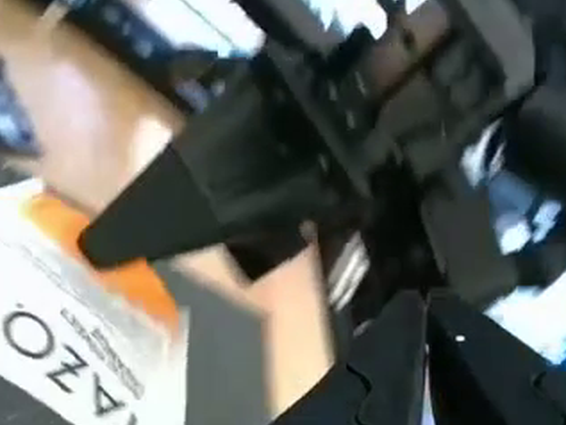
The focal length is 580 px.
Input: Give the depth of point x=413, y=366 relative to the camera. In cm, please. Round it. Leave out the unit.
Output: 7
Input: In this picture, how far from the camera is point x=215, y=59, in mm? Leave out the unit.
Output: 517
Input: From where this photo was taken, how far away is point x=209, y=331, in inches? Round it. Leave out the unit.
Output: 16
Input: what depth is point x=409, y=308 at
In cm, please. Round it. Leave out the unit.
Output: 9
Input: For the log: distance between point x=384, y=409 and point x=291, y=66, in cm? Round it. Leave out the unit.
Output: 14
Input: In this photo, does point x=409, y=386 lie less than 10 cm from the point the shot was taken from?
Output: Yes.
